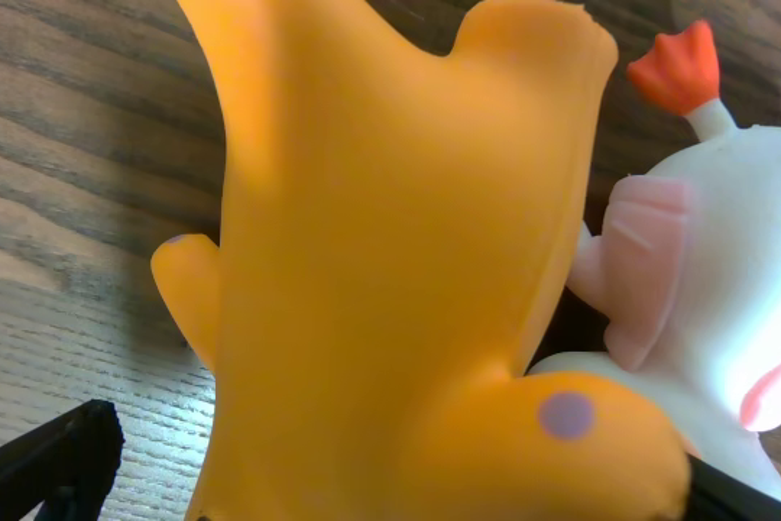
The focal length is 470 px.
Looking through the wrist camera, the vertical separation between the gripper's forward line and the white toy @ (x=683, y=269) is 3.2 cm up.
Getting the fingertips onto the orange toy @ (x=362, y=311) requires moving 0.5 cm right, 3.4 cm up and 0.9 cm back.
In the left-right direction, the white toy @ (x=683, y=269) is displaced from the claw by 6.7 cm right.
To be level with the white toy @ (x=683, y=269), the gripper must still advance 0.8 cm.
